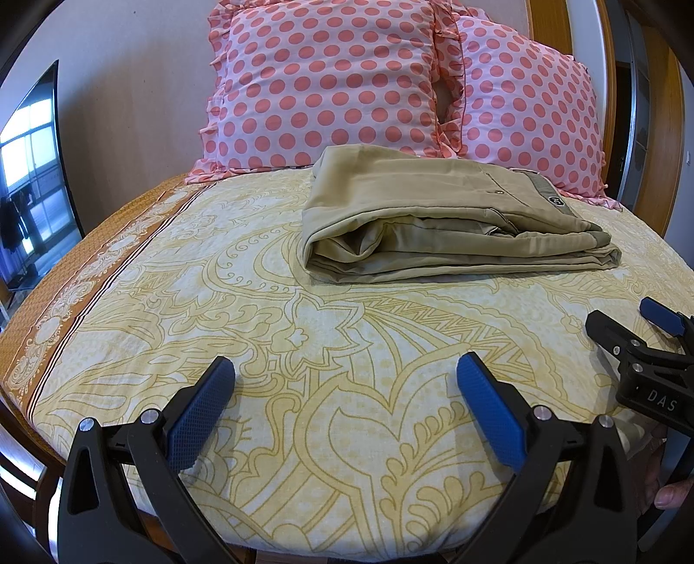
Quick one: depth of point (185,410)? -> 2.7 inches
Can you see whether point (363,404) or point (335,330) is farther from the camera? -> point (335,330)
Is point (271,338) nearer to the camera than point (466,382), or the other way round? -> point (466,382)
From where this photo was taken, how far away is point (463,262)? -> 6.6 inches
